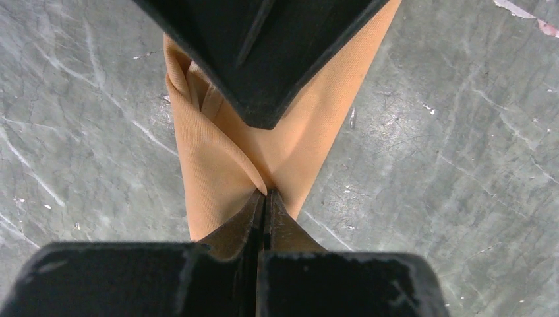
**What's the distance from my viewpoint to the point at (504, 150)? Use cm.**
About 14.0 centimetres

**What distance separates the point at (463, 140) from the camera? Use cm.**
About 13.9 centimetres

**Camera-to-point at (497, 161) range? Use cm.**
About 14.2 centimetres

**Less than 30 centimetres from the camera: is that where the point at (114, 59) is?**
Yes

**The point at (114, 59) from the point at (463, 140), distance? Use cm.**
About 17.5 centimetres

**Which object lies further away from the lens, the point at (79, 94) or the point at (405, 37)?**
The point at (79, 94)

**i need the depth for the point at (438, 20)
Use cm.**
About 11.9 centimetres

